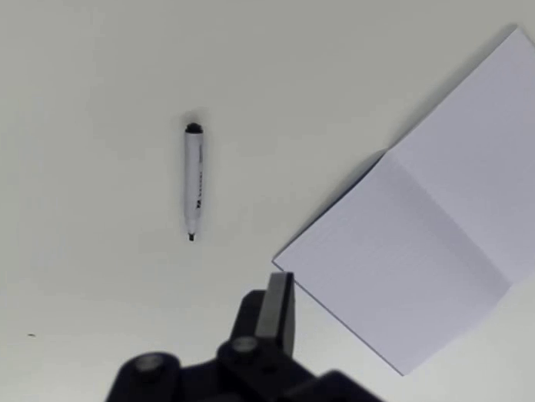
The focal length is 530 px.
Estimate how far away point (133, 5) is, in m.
0.47
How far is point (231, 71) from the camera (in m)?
0.50
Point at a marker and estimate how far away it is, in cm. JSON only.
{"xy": [194, 130], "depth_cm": 50.4}
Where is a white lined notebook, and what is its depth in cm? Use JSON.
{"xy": [501, 172], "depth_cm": 57.0}
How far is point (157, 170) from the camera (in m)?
0.53
